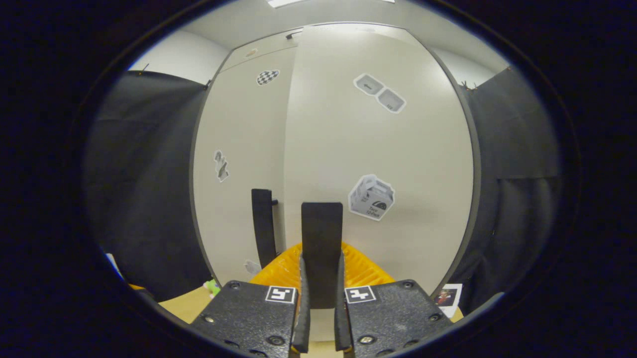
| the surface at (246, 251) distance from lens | 0.246 metres. |
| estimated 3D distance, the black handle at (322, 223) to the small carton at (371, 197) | 0.060 metres. |
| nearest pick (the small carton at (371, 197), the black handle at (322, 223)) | The black handle. |
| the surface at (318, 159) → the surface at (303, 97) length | 0.083 metres. |
